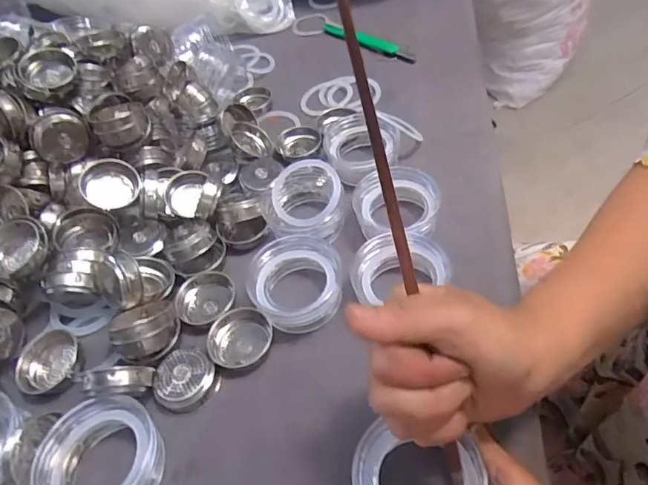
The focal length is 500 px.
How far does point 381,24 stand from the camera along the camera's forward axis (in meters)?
0.689

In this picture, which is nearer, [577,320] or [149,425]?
[577,320]

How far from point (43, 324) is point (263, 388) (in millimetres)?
196

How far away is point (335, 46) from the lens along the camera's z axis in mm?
623

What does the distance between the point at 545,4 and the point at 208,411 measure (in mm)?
1465

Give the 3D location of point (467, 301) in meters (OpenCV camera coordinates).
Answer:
(0.065, 0.026, 0.229)

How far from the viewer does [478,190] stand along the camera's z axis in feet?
1.457

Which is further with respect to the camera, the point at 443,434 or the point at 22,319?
the point at 22,319

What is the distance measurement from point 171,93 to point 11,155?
16.2 cm

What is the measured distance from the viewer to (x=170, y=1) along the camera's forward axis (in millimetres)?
632

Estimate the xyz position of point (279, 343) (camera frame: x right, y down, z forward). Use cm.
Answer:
(-3.1, 7.1, 37.0)

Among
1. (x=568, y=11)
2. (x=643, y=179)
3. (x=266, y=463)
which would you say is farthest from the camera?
(x=568, y=11)

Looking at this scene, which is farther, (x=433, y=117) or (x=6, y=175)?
(x=433, y=117)

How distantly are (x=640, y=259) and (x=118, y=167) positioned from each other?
392 millimetres

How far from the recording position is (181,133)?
1.621 feet

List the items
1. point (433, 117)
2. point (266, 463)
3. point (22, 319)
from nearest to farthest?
1. point (266, 463)
2. point (22, 319)
3. point (433, 117)

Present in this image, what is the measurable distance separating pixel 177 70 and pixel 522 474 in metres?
0.468

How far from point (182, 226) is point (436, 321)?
0.880ft

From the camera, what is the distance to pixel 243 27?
65.4cm

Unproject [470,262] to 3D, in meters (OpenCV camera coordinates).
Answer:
(0.113, 0.015, 0.387)

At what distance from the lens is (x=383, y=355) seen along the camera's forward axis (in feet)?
0.748

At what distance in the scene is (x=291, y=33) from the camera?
65.9cm

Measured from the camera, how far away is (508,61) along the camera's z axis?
1.455 meters
